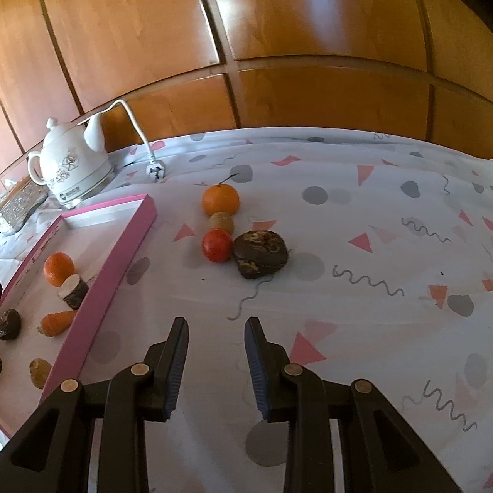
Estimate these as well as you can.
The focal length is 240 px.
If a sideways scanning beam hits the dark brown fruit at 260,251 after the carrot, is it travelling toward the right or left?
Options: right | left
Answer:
right
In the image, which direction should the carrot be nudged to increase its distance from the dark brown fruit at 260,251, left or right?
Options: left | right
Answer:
left
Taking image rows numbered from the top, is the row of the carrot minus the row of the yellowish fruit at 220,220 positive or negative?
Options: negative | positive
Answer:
positive
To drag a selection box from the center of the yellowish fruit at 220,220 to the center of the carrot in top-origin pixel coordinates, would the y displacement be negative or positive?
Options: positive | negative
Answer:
positive
